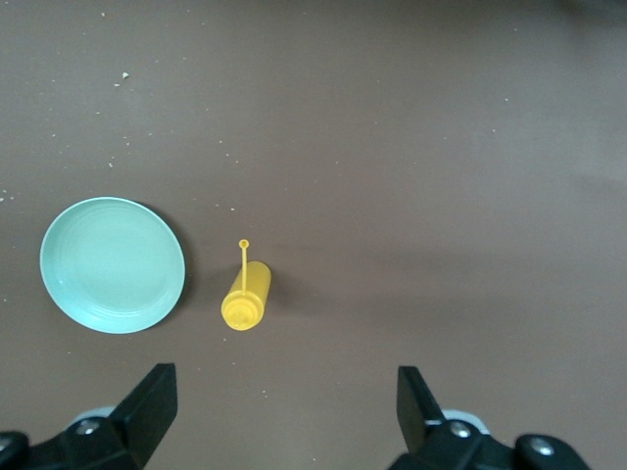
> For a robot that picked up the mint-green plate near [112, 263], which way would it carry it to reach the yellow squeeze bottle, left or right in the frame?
right
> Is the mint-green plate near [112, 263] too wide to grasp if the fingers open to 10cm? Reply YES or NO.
YES
